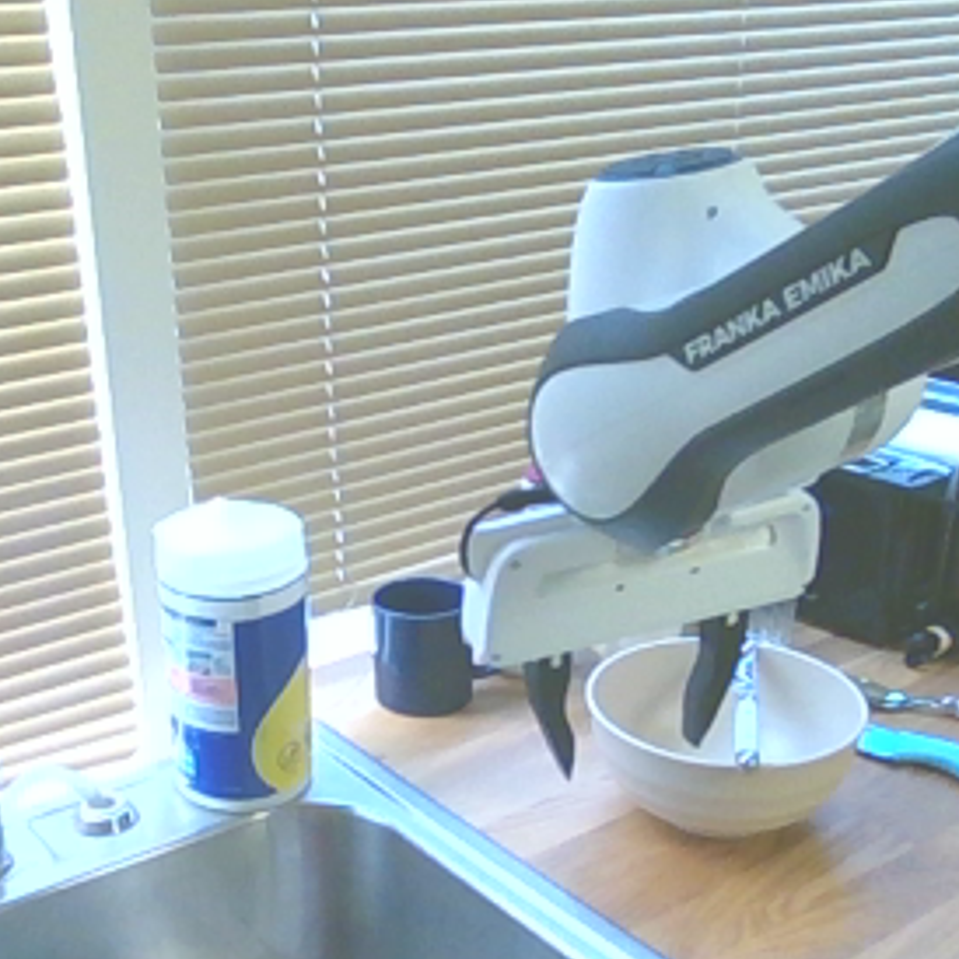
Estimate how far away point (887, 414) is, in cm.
59.8
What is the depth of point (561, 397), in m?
0.573
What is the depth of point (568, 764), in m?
0.817
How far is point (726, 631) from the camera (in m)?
0.793
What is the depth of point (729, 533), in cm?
75.3
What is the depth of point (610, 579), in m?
0.746
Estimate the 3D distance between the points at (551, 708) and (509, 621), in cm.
7.6
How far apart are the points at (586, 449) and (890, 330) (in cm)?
13.7
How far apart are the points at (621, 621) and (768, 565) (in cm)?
8.8
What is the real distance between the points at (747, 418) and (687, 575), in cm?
26.0
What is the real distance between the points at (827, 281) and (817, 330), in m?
0.017
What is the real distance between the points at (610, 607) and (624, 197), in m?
0.225
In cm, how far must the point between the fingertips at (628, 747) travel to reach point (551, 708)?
7.5
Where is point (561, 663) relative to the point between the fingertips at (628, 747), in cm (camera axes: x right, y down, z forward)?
-5.2, -5.3, -6.0
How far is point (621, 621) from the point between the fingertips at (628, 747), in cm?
10.9
